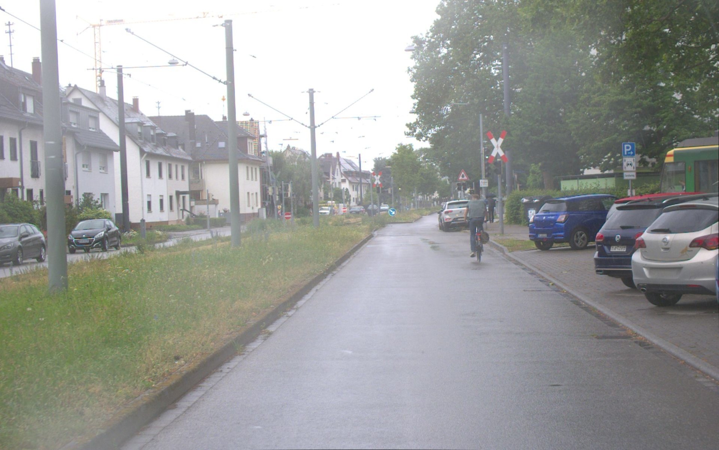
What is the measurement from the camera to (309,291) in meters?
21.3

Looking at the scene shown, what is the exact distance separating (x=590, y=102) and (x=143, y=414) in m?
56.6

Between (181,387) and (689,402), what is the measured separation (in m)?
4.00

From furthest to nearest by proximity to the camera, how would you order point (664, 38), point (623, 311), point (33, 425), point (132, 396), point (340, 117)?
point (340, 117)
point (664, 38)
point (623, 311)
point (132, 396)
point (33, 425)

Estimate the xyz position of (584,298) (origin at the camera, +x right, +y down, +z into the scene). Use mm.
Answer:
(3650, 1242, 20578)

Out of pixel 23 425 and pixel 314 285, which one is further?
pixel 314 285

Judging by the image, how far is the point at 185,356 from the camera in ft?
38.8

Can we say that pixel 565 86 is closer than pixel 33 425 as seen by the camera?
No

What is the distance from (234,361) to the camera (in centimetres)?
1271

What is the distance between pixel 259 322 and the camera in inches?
621

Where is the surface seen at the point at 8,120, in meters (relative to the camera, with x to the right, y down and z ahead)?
(-18.25, -5.17, 67.24)

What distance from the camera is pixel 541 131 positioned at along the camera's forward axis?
208 feet

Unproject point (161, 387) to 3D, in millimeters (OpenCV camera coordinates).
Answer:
(-1516, 1285, 9966)

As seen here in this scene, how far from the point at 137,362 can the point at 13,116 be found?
196ft

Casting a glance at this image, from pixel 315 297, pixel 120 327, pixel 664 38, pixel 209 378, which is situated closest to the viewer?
pixel 209 378

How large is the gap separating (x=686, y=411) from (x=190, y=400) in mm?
3862

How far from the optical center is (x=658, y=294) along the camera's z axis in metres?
17.6

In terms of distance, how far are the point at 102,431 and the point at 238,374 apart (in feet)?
13.0

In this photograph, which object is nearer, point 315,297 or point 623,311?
point 623,311

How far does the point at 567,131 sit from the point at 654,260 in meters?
48.0

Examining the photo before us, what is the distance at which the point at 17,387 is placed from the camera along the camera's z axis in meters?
9.29

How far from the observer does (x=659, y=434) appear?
28.5 feet

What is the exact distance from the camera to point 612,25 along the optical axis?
104 ft
